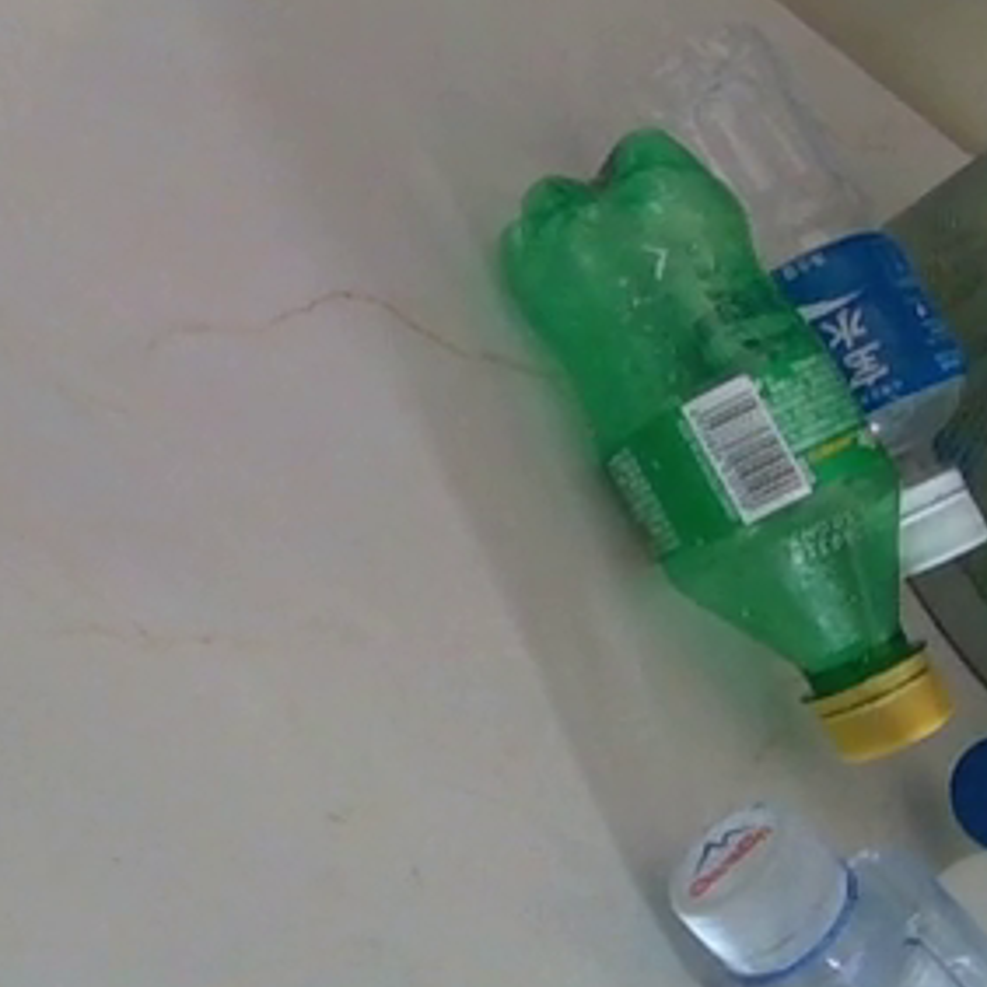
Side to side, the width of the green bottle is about six centimetres.
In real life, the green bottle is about fifteen centimetres long.
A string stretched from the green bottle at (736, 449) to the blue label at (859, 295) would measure eight centimetres.
